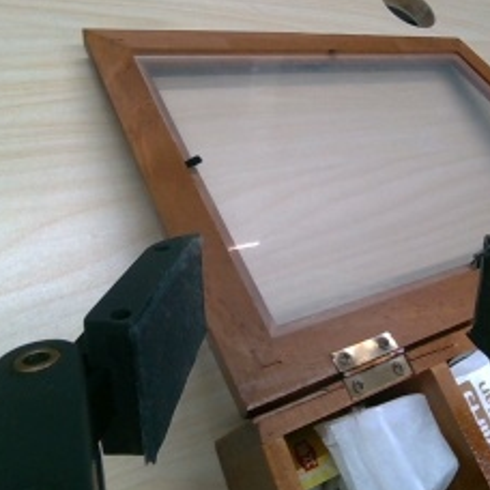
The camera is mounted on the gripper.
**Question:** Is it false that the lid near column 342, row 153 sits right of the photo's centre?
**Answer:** no

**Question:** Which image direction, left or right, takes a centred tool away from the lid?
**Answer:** left

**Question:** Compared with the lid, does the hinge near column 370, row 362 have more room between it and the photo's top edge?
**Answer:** yes

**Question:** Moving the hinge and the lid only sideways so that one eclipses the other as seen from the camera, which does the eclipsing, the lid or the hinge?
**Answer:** the hinge

